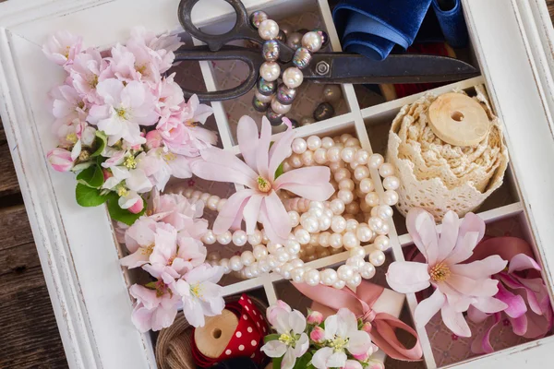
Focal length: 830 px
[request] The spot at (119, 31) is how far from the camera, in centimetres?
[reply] 54.4 centimetres.
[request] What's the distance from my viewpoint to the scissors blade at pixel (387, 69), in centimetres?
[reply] 53.9 centimetres.
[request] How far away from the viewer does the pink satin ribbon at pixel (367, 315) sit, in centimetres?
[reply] 54.2 centimetres.
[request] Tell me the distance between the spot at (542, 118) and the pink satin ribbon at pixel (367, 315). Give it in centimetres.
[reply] 16.7 centimetres.
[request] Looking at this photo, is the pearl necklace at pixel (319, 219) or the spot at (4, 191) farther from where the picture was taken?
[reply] The spot at (4, 191).
